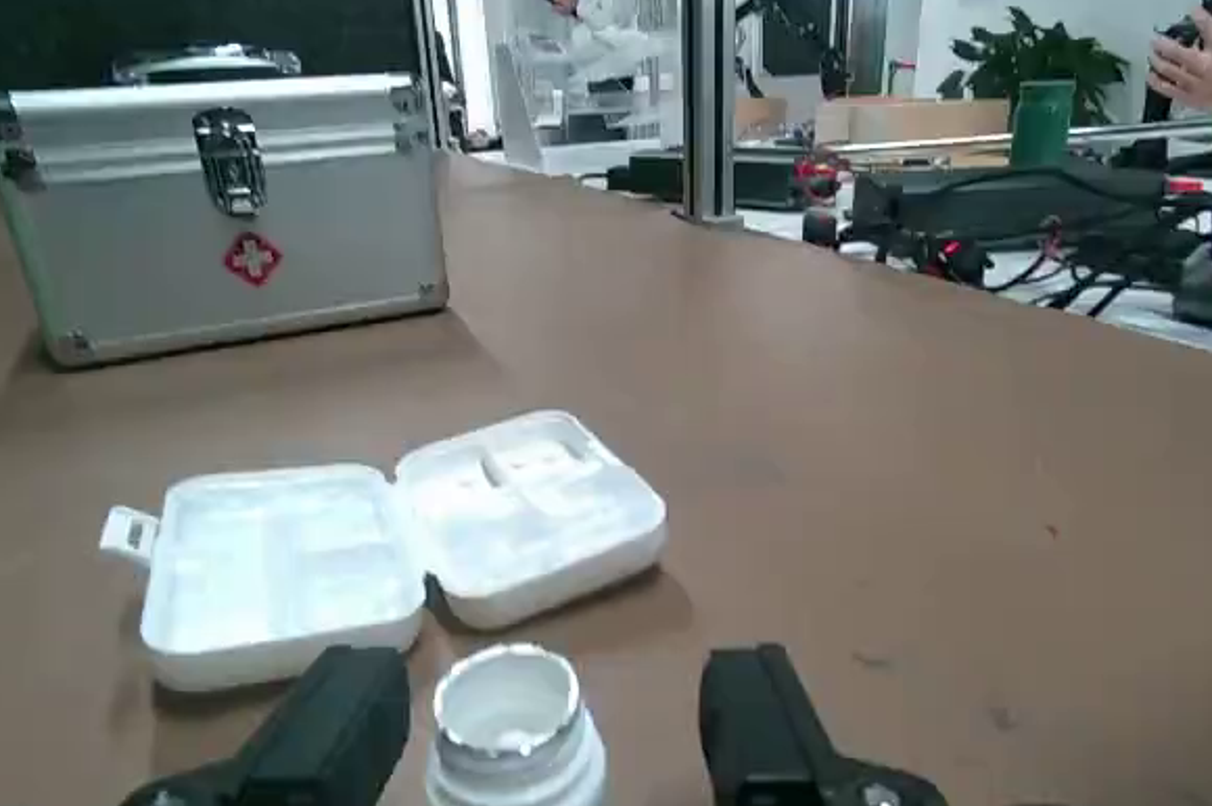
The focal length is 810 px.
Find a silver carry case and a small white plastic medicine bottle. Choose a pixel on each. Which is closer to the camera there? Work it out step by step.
Silver carry case: pixel (187, 214), depth ≈ 48.2 cm
Small white plastic medicine bottle: pixel (515, 777), depth ≈ 13.3 cm
Compare the depths: 13.3 < 48.2
Answer: small white plastic medicine bottle
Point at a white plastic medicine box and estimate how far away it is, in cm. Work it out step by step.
Pixel: (278, 564)
Edges: (146, 595), (660, 498)
Size in the image = √((660 − 146)² + (595 − 498)²) = 523 px
Real size ≈ 15.3 cm
Depth = focal length × real size ÷ size in the image = 810 × 15.3 ÷ 523 = 23.7 cm
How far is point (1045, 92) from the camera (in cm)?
87.0
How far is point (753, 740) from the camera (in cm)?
11.8
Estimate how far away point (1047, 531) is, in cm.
27.9
